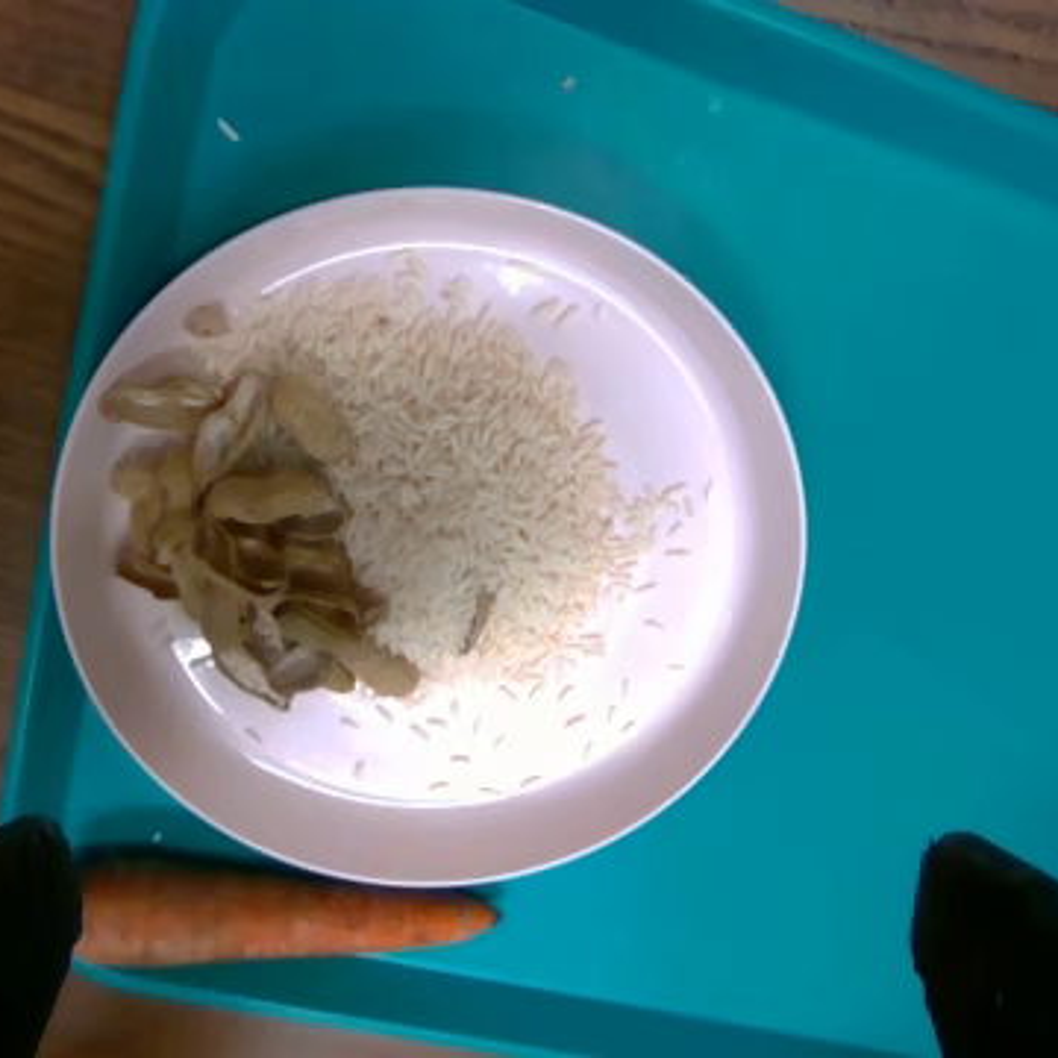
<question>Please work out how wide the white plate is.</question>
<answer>About 7.2 inches.</answer>
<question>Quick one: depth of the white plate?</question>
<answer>Maybe 11.0 inches.</answer>
